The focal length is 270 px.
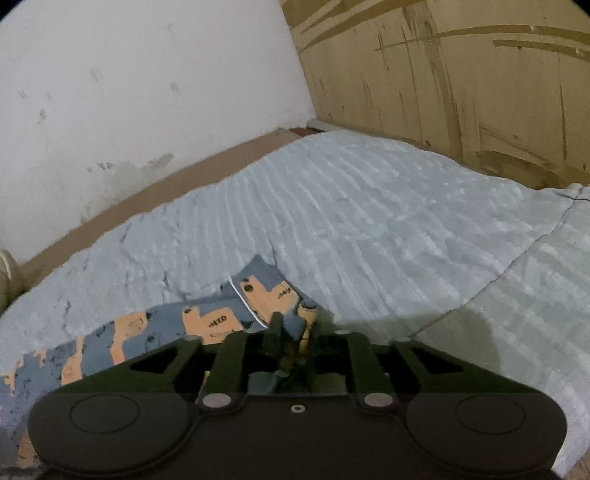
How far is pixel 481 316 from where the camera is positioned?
123mm

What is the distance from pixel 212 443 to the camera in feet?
0.134

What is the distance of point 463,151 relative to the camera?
1.458 feet

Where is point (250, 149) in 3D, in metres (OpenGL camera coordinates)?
(-0.193, 0.418, -1.056)

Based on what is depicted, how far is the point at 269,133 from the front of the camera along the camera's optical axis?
4.009 feet

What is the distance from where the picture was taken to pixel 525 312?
10.6 centimetres

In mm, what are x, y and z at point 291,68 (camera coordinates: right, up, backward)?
(-36, 901, -1129)

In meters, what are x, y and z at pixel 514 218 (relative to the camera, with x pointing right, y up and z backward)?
(0.169, 0.026, -0.165)

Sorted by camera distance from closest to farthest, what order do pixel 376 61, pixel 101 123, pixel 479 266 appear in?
pixel 479 266 < pixel 376 61 < pixel 101 123

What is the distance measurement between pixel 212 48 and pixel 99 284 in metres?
1.213

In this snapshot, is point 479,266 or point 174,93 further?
point 174,93

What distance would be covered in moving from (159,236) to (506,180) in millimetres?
474

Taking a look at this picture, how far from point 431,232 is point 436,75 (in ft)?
1.375

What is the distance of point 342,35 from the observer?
0.644 meters

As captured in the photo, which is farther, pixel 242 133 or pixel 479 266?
pixel 242 133

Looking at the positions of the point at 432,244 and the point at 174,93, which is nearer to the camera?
the point at 432,244

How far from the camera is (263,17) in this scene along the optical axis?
3.163ft

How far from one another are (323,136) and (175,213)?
1.056 ft

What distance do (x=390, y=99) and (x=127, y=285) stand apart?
2.311 ft

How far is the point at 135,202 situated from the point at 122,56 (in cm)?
77.6

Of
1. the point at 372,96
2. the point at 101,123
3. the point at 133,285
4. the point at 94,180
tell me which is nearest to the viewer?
the point at 133,285

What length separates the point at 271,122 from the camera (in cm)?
125.3

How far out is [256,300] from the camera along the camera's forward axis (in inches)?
7.15
